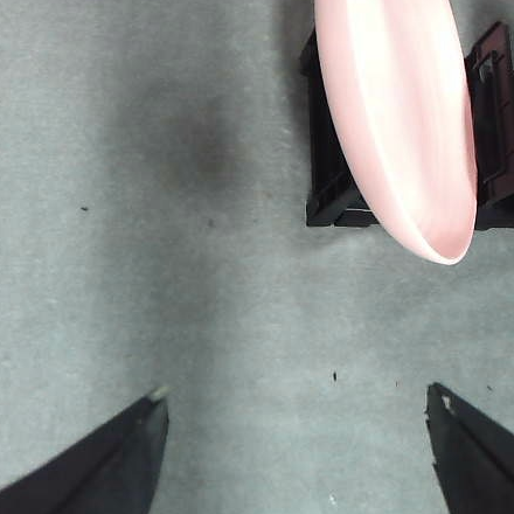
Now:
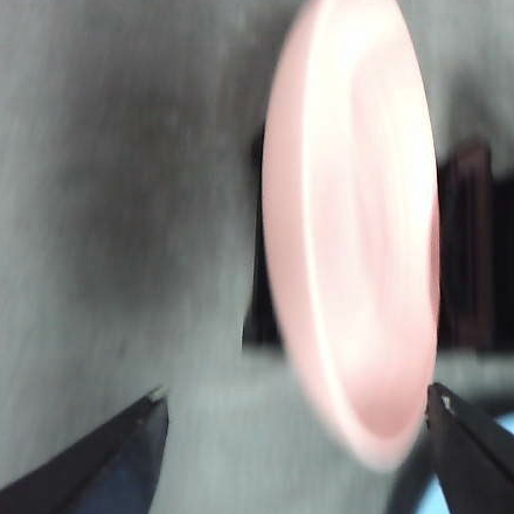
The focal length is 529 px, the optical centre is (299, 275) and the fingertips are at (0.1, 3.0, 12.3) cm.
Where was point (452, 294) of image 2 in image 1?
[488, 169]
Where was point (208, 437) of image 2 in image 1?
[286, 291]
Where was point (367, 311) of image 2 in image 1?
[416, 174]
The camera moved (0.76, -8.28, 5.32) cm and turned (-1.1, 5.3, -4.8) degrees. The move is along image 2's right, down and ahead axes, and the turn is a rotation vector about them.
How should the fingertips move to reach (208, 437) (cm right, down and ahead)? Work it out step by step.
Same point in image 1: (286, 291)
Lens distortion: small
Corrected for the turn = (286, 291) rotated by (1.1, -5.3, 4.8) degrees = (236, 278)
Shift in y = 278 - 437 = -159 px
Pixels from centre = 278 - 275 = 3 px
Depth = (focal length × move down - pixels from centre × move ahead) / shift = (529 × (-8.28) - 3 × 5.32) / (-159) = (-4380.12 - 15.96) / (-159) = -4396.08 / (-159) = 27.6 cm
Right of the camera = (x - centre x) × depth / focal length = (208 - 299) × 27.6 / 529 = -4.7 cm
Down from the camera = (y - centre y) × depth / focal length = (437 - 275) × 27.6 / 529 = 8.5 cm
Offset = (right, down, depth) - fingertips = (-4.7, 8.5, 27.6) - (0.1, 3.0, 12.3) = (-4.8, 5.5, 15.3) cm
Between the fingers? no
